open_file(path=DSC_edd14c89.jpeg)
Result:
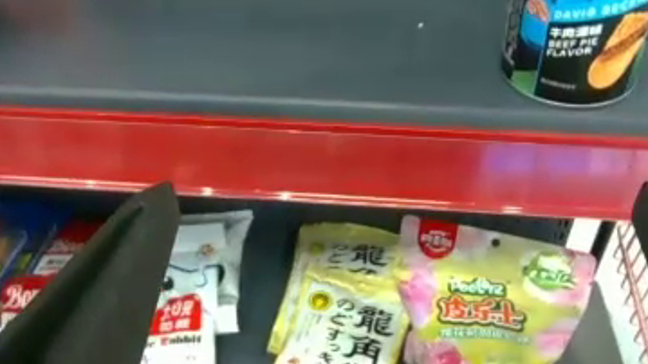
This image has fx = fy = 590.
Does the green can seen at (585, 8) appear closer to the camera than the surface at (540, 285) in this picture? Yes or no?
yes

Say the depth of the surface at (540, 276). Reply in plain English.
49.3cm or so.

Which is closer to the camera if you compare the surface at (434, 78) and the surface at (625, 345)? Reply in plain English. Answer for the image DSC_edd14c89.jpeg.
the surface at (434, 78)

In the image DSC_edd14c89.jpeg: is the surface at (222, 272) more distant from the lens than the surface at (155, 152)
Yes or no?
yes

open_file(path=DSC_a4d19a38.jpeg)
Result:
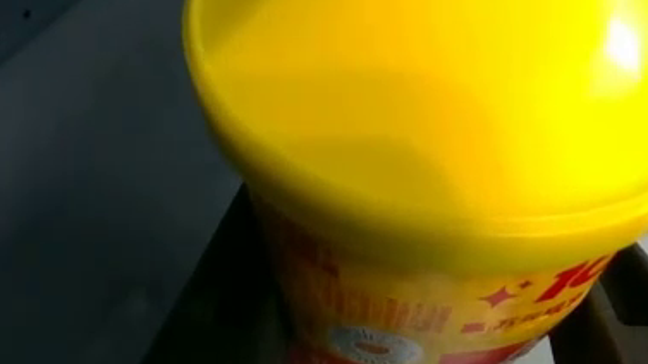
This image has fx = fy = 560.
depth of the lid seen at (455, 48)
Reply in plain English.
Maybe 6.4cm.

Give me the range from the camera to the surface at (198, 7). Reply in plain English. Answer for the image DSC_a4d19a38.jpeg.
I'd say 6.6cm.

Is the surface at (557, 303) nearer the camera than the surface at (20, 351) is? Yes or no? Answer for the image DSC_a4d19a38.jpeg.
yes

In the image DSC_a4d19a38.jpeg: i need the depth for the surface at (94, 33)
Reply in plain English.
Roughly 35.5cm.

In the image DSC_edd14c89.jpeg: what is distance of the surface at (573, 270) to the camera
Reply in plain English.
48.4cm.

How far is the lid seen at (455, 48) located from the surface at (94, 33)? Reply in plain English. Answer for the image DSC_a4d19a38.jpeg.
Best guess: 33.8cm.

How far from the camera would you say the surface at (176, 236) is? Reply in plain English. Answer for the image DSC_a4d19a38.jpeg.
Maybe 28.2cm.

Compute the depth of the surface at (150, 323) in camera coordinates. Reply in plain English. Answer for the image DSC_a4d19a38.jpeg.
Estimated at 26.1cm.

